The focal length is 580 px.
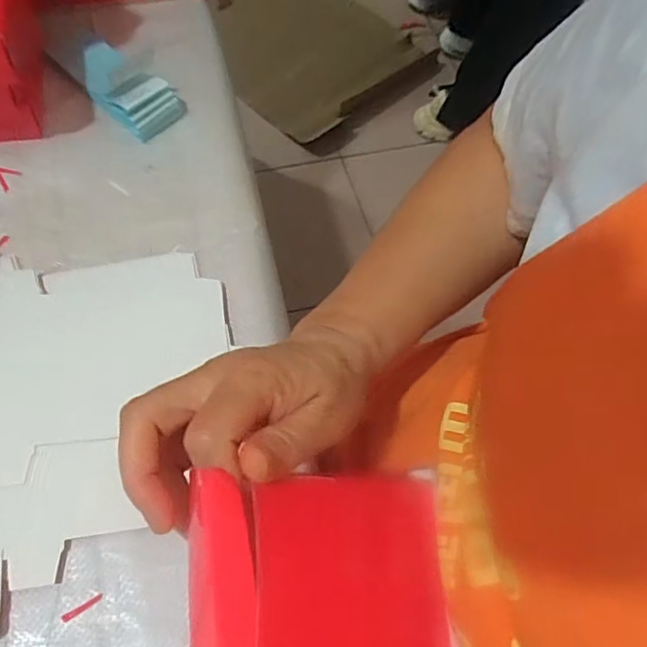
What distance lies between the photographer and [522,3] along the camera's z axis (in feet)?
5.468

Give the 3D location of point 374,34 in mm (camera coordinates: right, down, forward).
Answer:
(115, -724, 1577)

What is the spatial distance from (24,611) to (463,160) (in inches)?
15.64

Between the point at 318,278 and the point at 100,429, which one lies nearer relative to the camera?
the point at 100,429

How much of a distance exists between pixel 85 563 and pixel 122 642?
0.055m

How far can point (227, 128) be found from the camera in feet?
1.891

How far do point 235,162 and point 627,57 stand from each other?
38.0 cm

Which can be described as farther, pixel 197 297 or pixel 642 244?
pixel 197 297

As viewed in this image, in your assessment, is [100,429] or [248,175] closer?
[100,429]

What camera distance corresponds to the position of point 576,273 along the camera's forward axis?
0.206m

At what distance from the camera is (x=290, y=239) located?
1313 mm

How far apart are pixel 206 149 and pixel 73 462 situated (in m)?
0.320

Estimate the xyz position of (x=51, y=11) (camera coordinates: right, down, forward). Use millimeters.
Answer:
(-282, -316, 599)

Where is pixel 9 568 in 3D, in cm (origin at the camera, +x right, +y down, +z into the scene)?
(-20.2, 15.7, 34.1)

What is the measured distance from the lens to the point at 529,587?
211mm

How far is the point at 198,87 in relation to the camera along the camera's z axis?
1.922ft

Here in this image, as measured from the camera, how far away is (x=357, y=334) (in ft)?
1.039

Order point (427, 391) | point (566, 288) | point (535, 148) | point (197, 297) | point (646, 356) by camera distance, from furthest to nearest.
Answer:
point (197, 297)
point (427, 391)
point (535, 148)
point (566, 288)
point (646, 356)

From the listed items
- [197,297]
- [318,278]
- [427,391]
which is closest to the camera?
[427,391]

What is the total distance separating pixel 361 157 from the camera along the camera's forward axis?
1.404 m

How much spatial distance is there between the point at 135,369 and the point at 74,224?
160mm

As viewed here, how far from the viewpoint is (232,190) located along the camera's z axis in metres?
0.537

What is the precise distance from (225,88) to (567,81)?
406 mm
